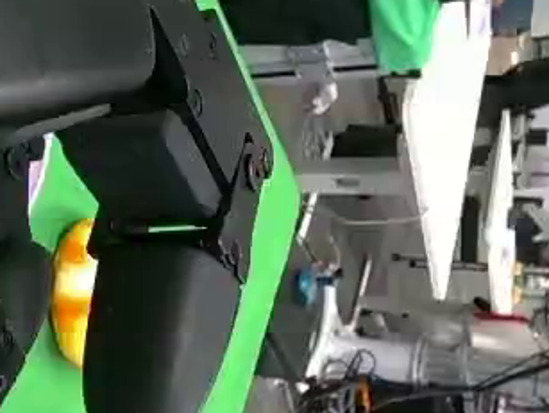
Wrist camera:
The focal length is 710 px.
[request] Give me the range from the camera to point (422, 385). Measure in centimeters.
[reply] 295cm, roughly.
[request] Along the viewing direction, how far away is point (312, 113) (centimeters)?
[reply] The camera is 307cm from point (312, 113).
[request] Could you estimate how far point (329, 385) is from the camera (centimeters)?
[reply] Its depth is about 305cm.
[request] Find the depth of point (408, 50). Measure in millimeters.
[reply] 1074mm, roughly.
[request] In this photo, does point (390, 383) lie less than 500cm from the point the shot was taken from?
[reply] yes
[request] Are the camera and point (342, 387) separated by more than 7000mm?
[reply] no
